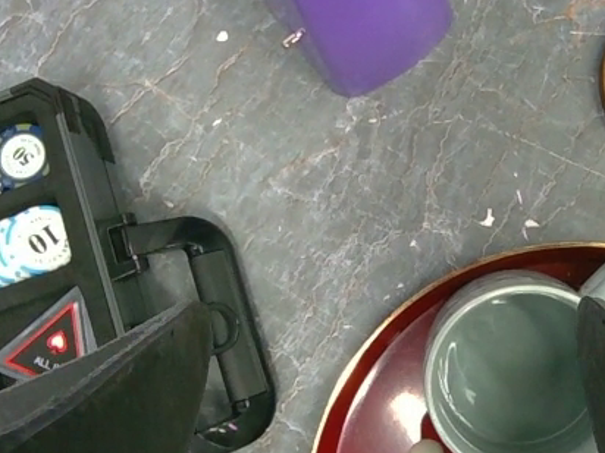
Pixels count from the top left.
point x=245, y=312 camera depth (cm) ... 38
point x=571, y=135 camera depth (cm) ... 35
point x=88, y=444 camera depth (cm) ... 10
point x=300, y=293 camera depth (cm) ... 39
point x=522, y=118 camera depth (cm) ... 36
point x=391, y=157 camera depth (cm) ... 38
